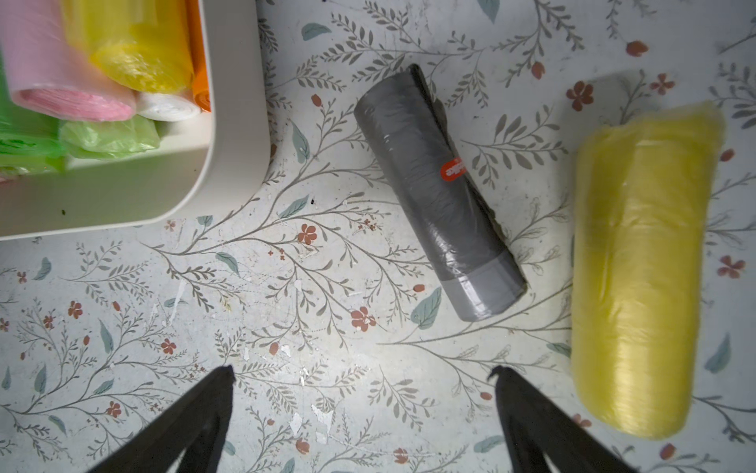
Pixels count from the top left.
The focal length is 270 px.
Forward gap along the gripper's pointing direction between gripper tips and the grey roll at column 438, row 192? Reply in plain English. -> That'd be 3.5in.
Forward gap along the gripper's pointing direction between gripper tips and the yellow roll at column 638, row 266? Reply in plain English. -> That'd be 2.2in.
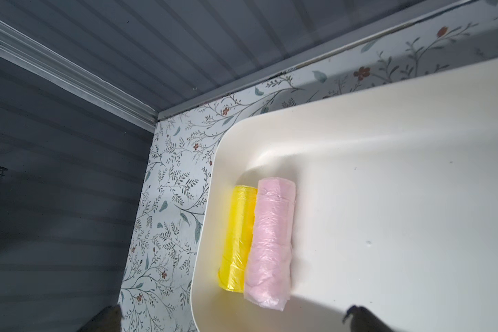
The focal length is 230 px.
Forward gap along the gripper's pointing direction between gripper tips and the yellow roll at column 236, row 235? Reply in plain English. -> That'd be 7.2in.
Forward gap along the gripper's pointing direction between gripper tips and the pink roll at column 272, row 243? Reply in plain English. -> That'd be 5.8in.
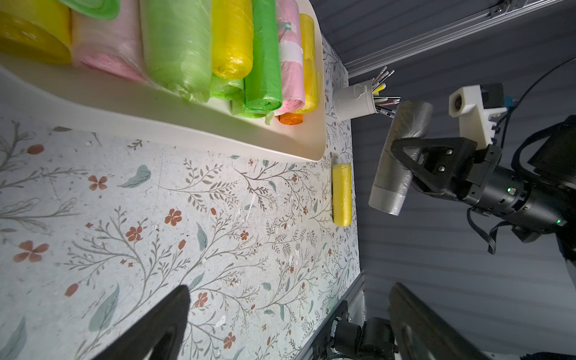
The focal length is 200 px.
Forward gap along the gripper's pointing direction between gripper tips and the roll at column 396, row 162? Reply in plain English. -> That'd be 7.2in.
